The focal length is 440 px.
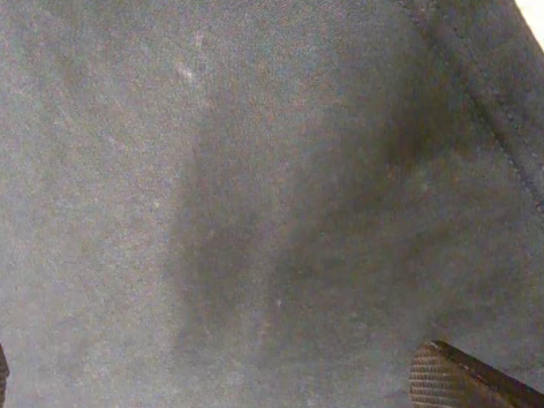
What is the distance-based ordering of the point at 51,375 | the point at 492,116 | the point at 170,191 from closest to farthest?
the point at 492,116 → the point at 170,191 → the point at 51,375

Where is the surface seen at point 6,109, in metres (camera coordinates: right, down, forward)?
(-0.112, -0.040, 0.169)

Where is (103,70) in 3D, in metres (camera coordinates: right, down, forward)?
(-0.063, -0.050, 0.156)

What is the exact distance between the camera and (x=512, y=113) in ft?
0.45

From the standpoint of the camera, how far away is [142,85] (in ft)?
0.51

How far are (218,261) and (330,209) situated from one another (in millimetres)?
48

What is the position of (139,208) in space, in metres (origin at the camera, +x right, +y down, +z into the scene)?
(-0.053, 0.002, 0.170)

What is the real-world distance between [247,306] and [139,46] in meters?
0.11

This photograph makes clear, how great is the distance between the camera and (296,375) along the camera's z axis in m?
0.18

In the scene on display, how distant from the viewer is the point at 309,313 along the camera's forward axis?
168 millimetres

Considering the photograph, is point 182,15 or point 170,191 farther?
point 170,191

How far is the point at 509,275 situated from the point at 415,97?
64mm

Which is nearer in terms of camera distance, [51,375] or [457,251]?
[457,251]

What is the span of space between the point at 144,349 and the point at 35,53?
0.13 meters

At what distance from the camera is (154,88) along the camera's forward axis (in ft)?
0.51

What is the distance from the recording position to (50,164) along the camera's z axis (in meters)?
0.17

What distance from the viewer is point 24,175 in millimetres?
176

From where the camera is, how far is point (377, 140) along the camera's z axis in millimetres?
145

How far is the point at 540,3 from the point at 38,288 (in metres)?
0.21

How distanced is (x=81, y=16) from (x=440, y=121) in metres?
0.13

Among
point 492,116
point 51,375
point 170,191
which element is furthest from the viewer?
point 51,375

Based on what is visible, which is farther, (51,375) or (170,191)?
(51,375)

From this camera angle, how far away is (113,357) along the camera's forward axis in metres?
0.20
